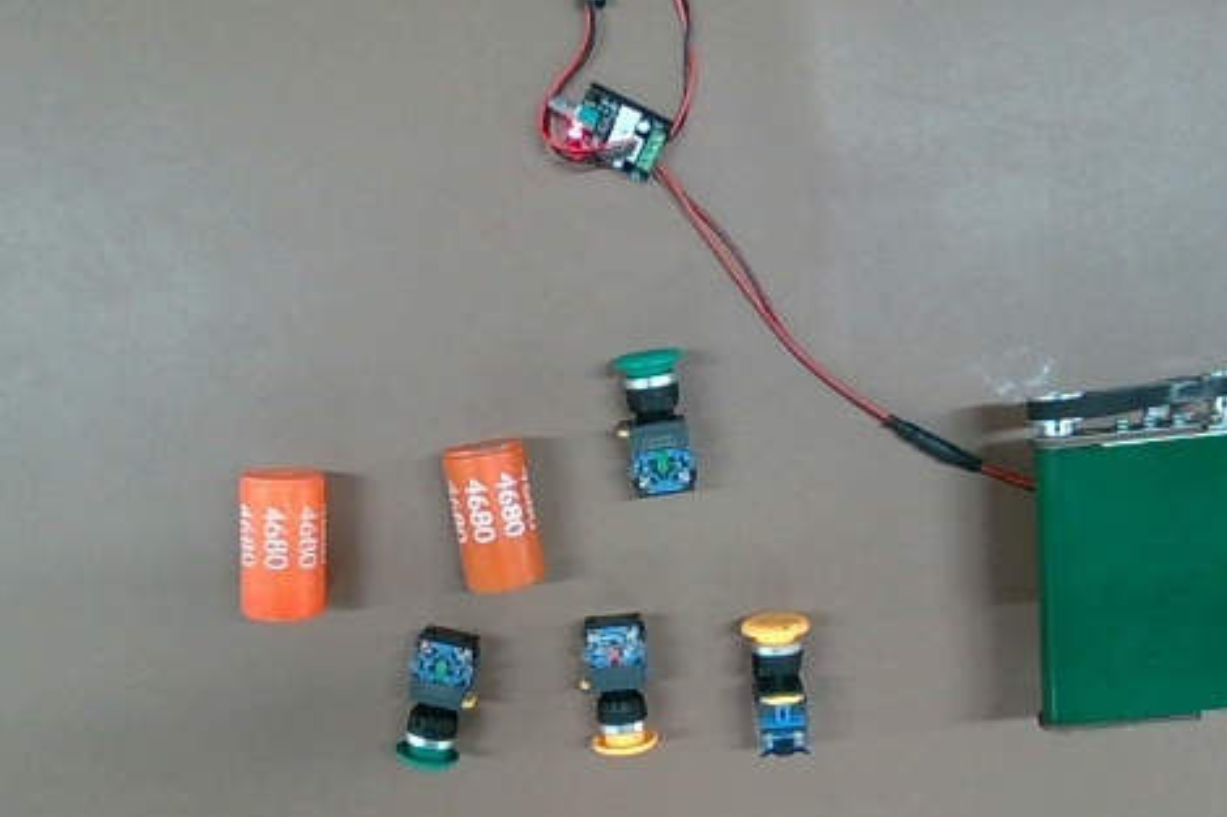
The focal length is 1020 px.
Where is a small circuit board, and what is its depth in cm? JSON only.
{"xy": [612, 118], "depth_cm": 53.7}
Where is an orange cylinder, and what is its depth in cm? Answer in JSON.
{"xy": [489, 494], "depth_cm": 54.8}
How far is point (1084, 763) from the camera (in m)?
0.615
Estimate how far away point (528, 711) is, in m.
0.616
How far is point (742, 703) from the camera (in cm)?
61.2
